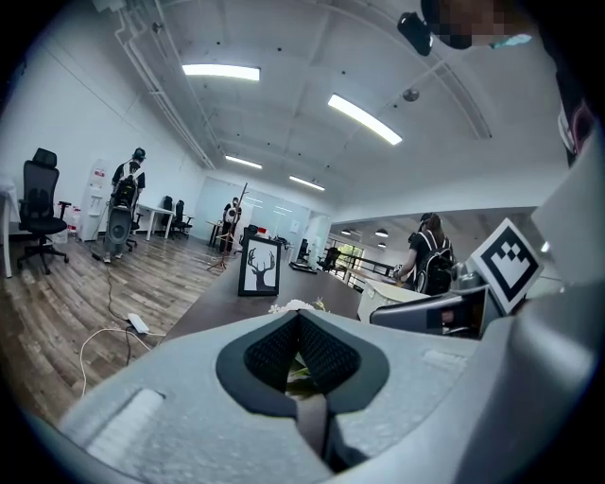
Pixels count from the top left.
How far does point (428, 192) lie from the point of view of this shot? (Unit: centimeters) 215.6 centimeters.
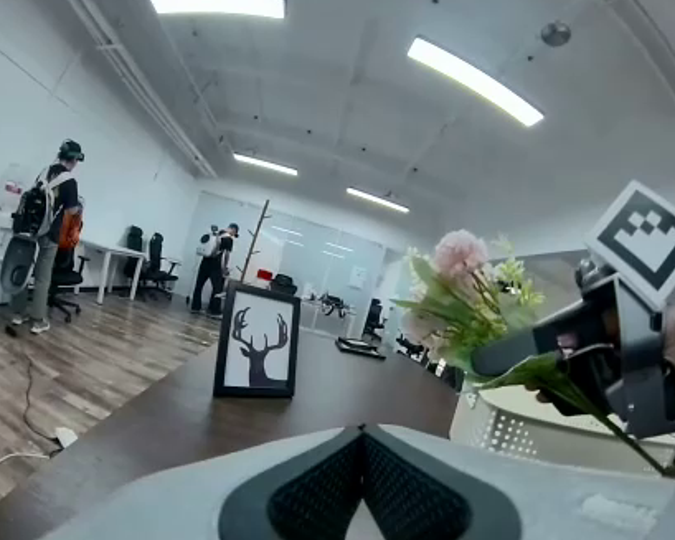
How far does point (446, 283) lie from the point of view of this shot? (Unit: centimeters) 19.5 centimeters.
